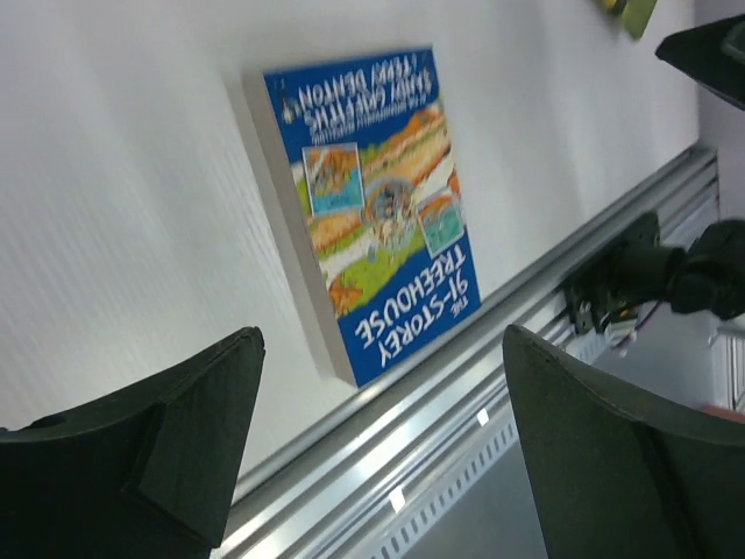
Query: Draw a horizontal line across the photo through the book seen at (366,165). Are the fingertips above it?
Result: no
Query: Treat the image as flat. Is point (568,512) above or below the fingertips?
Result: below
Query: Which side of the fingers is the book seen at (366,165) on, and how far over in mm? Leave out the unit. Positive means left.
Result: 10
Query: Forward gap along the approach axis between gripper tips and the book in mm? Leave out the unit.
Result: 154
